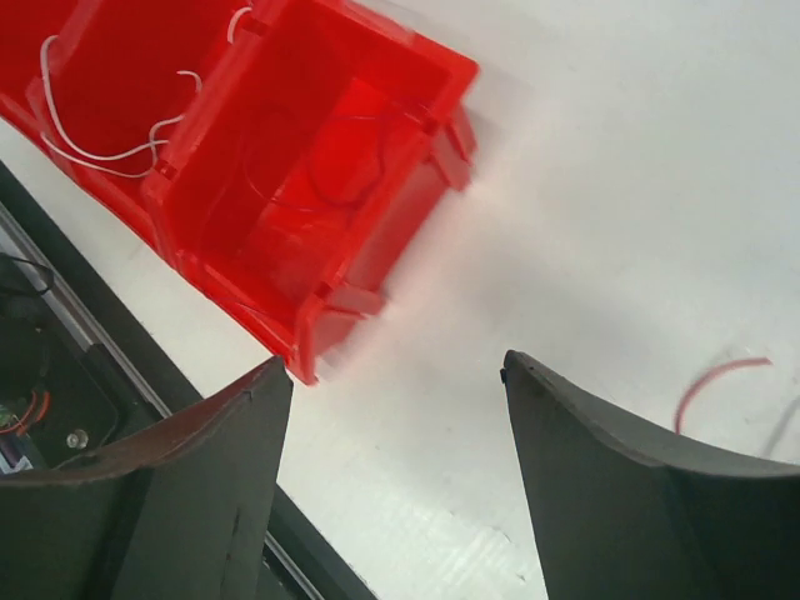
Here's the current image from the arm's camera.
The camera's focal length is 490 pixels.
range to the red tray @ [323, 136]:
0.323 m
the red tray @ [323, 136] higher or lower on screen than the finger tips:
higher
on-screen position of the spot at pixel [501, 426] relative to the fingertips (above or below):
below
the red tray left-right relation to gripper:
left
